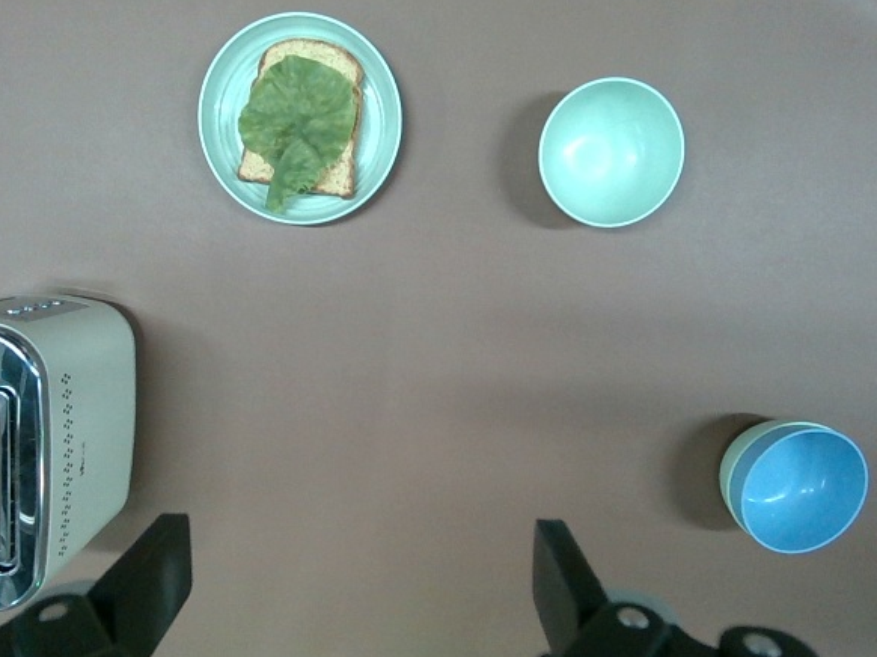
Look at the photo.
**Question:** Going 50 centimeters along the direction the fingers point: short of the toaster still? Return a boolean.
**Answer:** false

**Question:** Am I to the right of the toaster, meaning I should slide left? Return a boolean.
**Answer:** true

